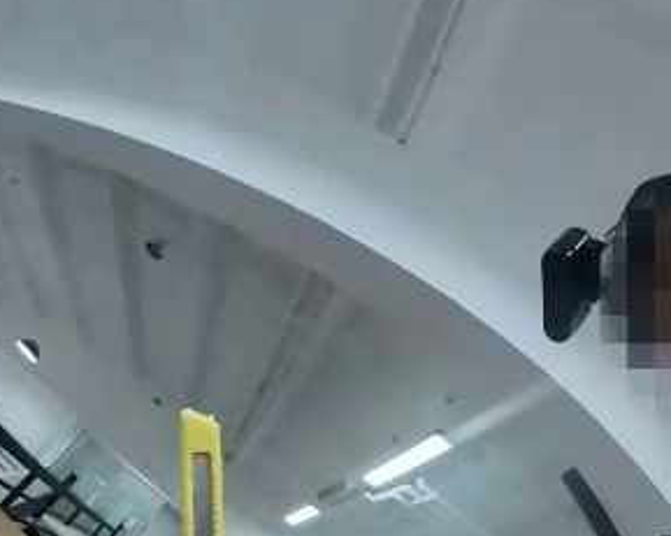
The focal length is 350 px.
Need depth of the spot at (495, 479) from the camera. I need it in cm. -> 280
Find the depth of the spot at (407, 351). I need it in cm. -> 310
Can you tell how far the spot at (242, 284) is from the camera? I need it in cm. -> 350
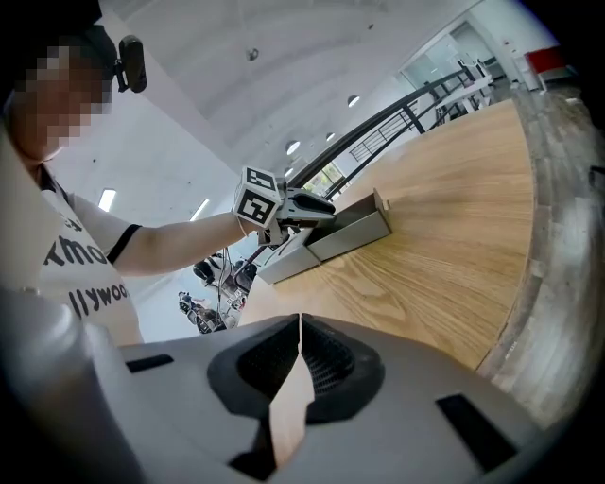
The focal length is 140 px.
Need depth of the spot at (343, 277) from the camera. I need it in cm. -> 24
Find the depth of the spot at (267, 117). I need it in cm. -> 337
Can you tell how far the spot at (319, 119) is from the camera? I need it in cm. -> 476
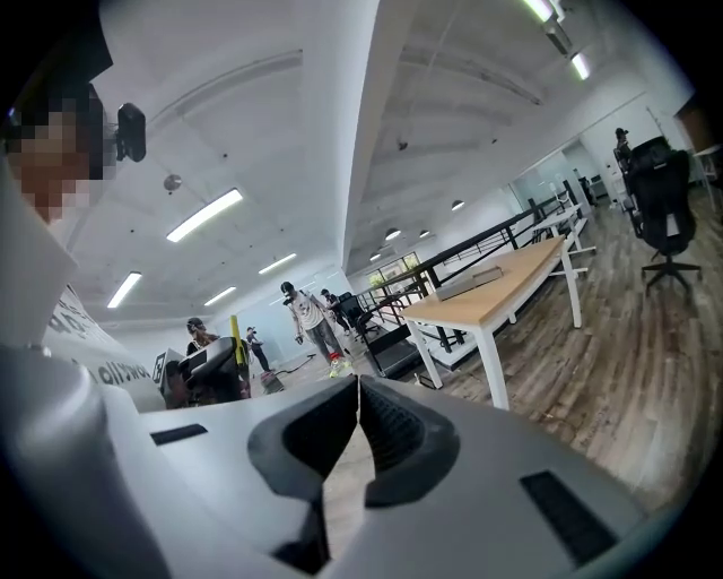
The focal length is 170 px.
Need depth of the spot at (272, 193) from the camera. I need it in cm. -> 307
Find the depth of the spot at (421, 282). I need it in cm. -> 153
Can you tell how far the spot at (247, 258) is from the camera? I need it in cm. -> 484
